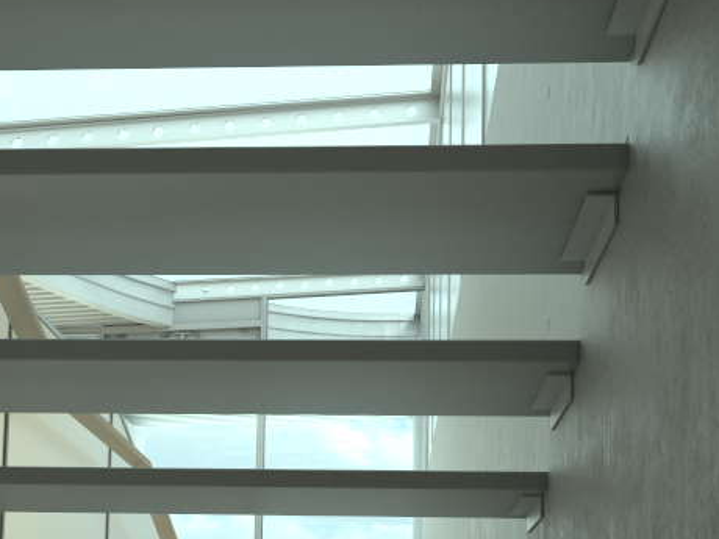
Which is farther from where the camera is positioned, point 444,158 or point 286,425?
point 286,425

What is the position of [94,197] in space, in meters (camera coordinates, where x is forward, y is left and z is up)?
(2.07, 0.41, 0.11)

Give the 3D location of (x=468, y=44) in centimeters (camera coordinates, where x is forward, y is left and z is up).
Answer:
(195, -15, 30)

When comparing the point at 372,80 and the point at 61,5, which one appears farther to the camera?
the point at 372,80

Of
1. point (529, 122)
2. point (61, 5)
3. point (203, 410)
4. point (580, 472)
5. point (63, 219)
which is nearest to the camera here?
point (61, 5)

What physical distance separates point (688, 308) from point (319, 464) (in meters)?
14.4

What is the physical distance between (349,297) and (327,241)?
14.1 meters

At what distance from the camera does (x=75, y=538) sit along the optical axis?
16.2 ft

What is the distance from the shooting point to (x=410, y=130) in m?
12.2

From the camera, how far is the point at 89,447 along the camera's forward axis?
522 cm

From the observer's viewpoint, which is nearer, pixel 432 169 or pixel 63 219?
pixel 432 169

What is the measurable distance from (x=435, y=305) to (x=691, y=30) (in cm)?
1082

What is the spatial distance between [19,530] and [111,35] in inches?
104

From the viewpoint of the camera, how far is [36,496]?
299cm

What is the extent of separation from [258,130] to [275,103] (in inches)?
10.0

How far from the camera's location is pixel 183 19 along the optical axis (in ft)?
6.18

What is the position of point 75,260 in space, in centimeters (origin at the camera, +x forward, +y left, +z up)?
(236, 50, 1)

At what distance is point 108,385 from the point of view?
2589mm

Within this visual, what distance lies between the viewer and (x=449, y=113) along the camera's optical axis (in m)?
9.89

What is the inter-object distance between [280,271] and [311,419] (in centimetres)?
1357

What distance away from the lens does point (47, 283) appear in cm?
1413

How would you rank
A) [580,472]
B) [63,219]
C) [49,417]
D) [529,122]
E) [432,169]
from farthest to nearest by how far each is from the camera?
[49,417]
[529,122]
[580,472]
[63,219]
[432,169]

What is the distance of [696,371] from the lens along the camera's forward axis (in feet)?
4.79
